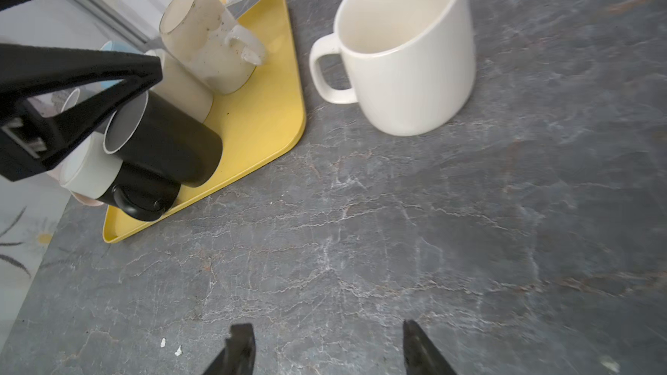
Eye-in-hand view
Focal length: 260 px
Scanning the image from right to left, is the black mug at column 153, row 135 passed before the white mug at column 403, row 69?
no
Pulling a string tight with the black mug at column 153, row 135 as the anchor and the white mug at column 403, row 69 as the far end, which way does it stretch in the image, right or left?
right
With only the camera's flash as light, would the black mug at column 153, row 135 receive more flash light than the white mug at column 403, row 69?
no
